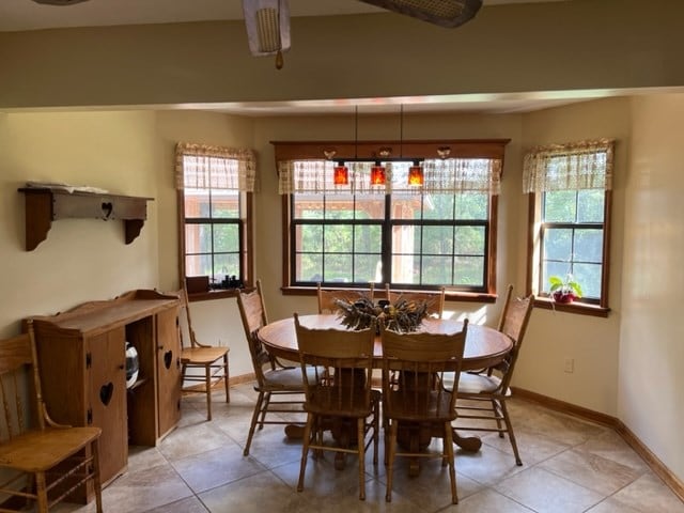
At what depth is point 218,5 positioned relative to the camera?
82.7 inches

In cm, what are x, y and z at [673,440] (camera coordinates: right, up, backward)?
(189, -105, -268)

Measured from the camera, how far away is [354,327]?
9.60ft

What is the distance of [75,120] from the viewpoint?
2.90 meters

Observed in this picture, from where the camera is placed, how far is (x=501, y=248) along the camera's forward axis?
13.5 ft

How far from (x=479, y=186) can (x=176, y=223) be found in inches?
102

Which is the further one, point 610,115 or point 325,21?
point 610,115

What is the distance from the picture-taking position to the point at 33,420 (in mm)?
2553

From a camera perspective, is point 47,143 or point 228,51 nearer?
point 228,51

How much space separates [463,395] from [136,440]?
85.0 inches

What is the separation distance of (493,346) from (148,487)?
2125mm

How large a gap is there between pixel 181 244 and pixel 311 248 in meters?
1.18

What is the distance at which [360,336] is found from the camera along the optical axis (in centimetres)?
243

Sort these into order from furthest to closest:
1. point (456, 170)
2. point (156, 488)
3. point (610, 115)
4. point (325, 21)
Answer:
1. point (456, 170)
2. point (610, 115)
3. point (156, 488)
4. point (325, 21)

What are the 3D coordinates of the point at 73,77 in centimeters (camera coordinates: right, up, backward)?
(-134, 89, -235)

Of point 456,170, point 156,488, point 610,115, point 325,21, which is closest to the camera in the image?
point 325,21

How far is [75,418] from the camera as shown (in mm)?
2432

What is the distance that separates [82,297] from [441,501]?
8.10 feet

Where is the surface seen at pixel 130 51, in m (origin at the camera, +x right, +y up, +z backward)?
(-1.04, 1.01, -2.31)

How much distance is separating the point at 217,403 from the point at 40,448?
5.77ft

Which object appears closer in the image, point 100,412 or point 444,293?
point 100,412

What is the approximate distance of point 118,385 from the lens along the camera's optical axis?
2.73 metres

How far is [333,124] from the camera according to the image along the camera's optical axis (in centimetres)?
422
